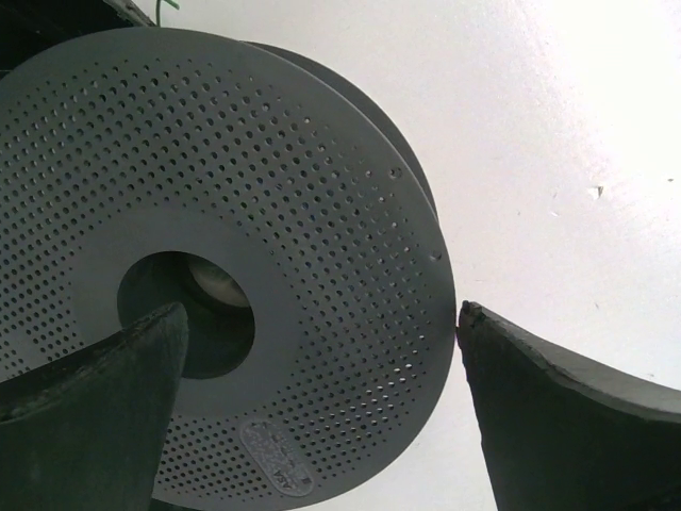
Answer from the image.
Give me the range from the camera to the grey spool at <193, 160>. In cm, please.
around 14.6 cm
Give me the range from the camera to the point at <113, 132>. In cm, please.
around 14.5 cm
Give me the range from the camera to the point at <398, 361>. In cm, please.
around 16.5 cm
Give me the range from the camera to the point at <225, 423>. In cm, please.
around 18.6 cm
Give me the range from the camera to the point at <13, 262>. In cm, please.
around 16.9 cm
